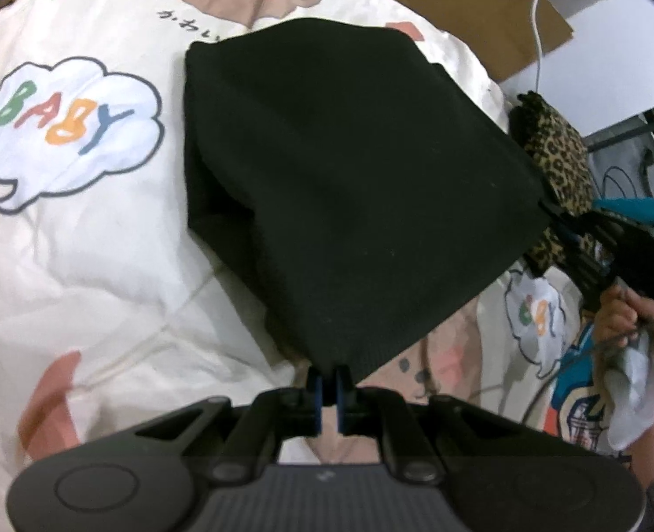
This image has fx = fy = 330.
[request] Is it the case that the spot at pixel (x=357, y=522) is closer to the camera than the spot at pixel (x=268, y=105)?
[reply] Yes
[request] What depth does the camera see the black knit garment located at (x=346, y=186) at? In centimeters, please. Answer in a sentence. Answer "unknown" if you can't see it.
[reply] Measured from the camera, the black knit garment located at (x=346, y=186) is 21.4 centimeters away.
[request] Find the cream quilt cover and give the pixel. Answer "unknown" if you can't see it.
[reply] (x=86, y=261)
